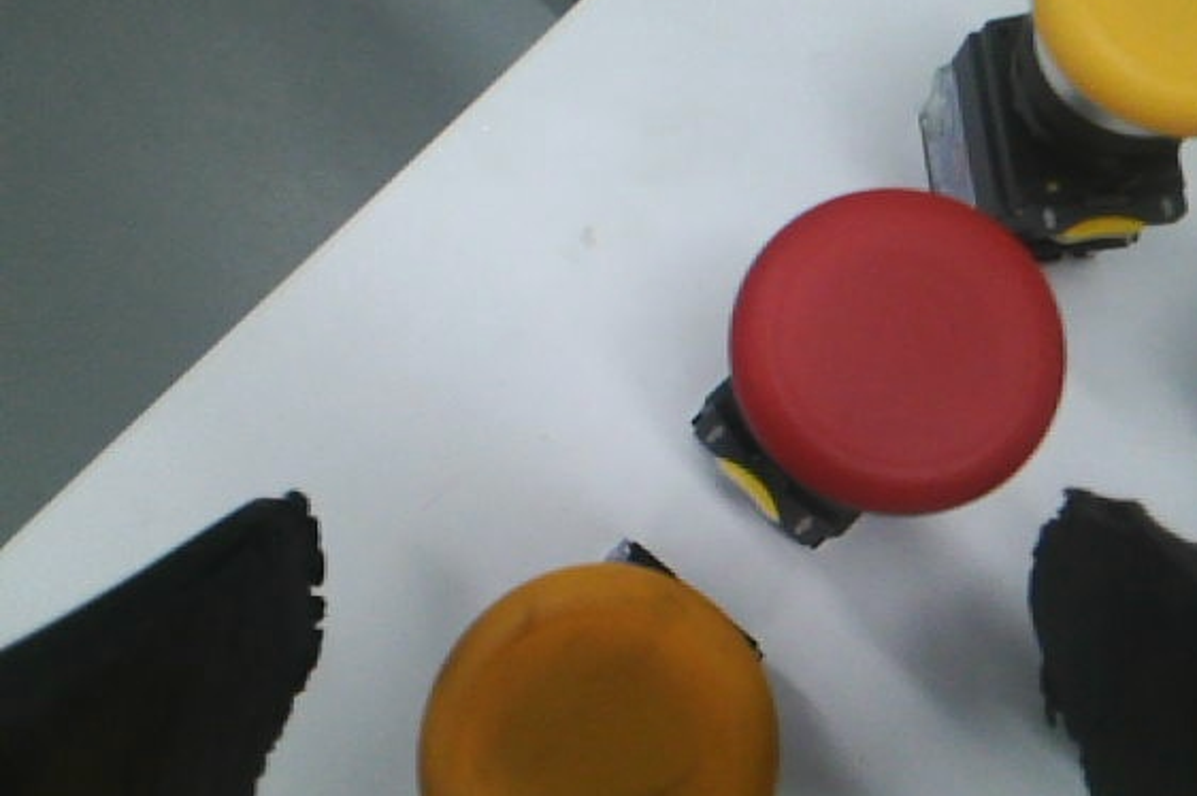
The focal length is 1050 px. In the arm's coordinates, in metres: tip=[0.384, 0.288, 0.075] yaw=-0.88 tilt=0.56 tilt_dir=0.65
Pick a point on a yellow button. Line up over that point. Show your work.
Yellow button: pixel (599, 731)
Going straight down, the gripper lands at: (679, 629)
Gap right in the image ~ -0.008 m
Gap up in the image ~ -0.010 m
Image right, in the arm's axes = (cos(yaw), sin(yaw)) = (cos(-0.88), sin(-0.88)) = (0.637, -0.771)
Image up, in the arm's axes = (-sin(yaw), cos(yaw)) = (0.771, 0.637)
Move = gap right * image right + gap up * image up = -0.008 * (0.637, -0.771) + (-0.010) * (0.771, 0.637) = (-0.013, 0.000) m
New position = tip + move = (0.384, 0.288) + (-0.013, 0.000) = (0.371, 0.288) m
Distance to move = sqrt((-0.013)**2 + 0.000**2) = 0.013 m
Lined up to begin with (within 0.02 m)? 0.013 < 0.02, so yes
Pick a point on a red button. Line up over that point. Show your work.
Red button: pixel (897, 341)
Going straight down, the gripper lands at: (679, 629)
Gap right in the image ~ 0.024 m
Gap up in the image ~ 0.032 m
Image right, in the arm's axes = (cos(yaw), sin(yaw)) = (cos(-0.88), sin(-0.88)) = (0.637, -0.771)
Image up, in the arm's axes = (-sin(yaw), cos(yaw)) = (0.771, 0.637)
Move = gap right * image right + gap up * image up = 0.024 * (0.637, -0.771) + 0.032 * (0.771, 0.637) = (0.040, 0.002) m
New position = tip + move = (0.384, 0.288) + (0.040, 0.002) = (0.424, 0.290) m
Distance to move = sqrt(0.040**2 + 0.002**2) = 0.040 m
Lined up to begin with (within 0.02 m)? 0.040 >= 0.02, so no
